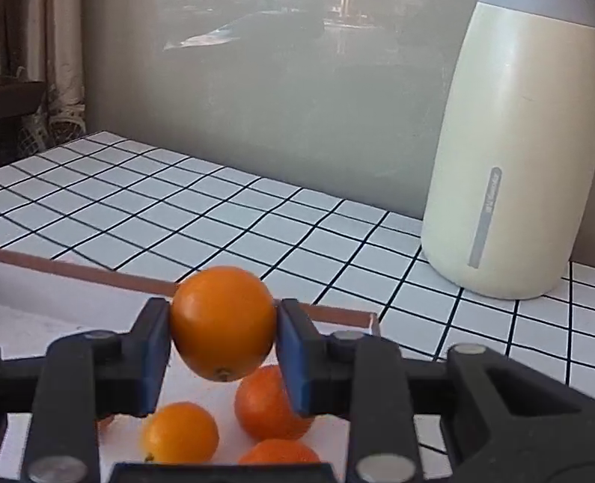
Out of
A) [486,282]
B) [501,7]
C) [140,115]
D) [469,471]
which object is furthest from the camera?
[140,115]

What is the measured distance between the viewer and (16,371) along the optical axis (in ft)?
0.278

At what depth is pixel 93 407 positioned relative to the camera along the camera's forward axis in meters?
0.072

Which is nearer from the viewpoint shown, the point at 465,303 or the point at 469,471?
the point at 469,471

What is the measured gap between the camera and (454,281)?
1.448 ft

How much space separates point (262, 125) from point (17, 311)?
37.3cm

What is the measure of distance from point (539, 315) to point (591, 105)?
16.5cm

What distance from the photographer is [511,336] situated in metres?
0.390

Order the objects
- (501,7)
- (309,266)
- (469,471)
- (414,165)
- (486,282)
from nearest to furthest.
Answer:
1. (469,471)
2. (501,7)
3. (486,282)
4. (309,266)
5. (414,165)

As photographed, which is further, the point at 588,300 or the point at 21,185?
the point at 21,185

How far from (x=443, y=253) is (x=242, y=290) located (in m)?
0.334

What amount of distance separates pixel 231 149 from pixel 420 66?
0.250 m

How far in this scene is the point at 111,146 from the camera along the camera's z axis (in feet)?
2.112

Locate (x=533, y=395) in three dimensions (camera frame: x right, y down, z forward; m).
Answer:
(0.038, 0.025, 0.081)

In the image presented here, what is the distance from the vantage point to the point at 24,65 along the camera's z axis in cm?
66.4

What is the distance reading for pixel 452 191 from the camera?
42.3cm

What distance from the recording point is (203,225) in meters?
0.492

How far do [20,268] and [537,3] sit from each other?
1.293ft

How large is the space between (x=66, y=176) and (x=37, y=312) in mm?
254

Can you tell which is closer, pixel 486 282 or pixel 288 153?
pixel 486 282

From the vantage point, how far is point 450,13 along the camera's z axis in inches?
19.42

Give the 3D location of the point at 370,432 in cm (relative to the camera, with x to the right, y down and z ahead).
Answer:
(1.0, 2.5, 7.0)

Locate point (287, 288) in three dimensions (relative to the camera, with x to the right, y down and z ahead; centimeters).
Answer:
(-0.8, 3.5, 42.0)
